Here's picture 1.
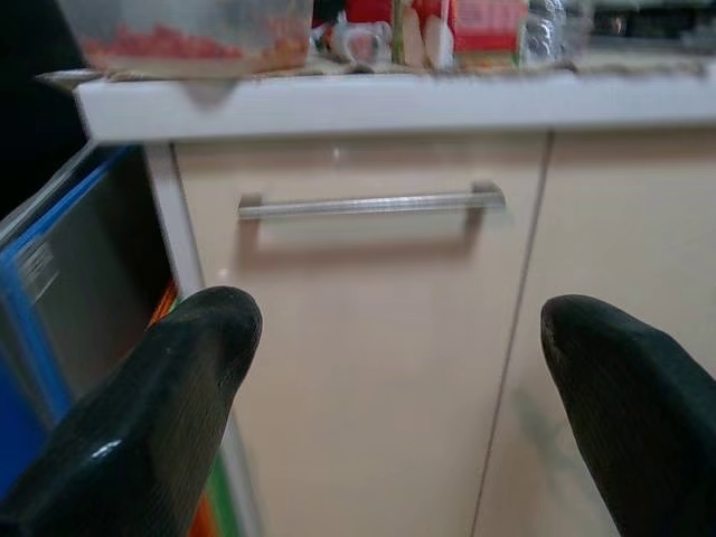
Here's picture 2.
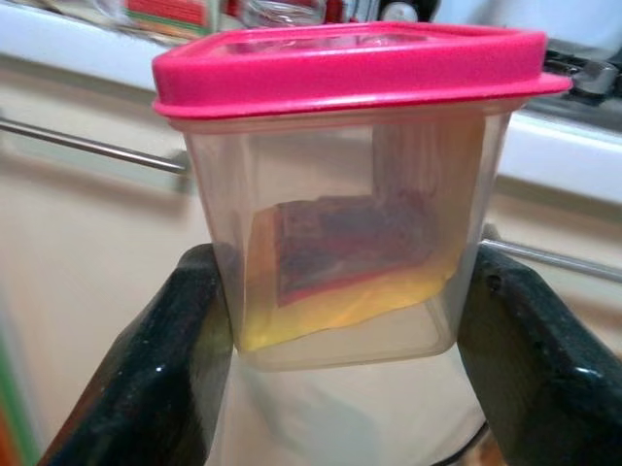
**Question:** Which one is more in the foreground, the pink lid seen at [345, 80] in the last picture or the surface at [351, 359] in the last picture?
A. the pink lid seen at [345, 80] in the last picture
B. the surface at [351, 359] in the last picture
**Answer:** A

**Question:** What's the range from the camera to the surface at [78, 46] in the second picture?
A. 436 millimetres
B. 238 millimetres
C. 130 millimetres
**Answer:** B

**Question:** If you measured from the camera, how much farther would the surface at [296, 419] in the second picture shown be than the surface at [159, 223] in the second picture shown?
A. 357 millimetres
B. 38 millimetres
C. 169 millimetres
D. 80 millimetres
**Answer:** D

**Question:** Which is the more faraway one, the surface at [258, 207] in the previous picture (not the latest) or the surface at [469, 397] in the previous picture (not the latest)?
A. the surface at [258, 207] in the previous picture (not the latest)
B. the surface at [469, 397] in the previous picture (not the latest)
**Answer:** B

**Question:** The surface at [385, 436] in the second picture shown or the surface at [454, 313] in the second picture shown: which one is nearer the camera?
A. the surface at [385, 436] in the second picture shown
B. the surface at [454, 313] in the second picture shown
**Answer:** B

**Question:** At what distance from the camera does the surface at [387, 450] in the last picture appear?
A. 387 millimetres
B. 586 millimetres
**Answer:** A

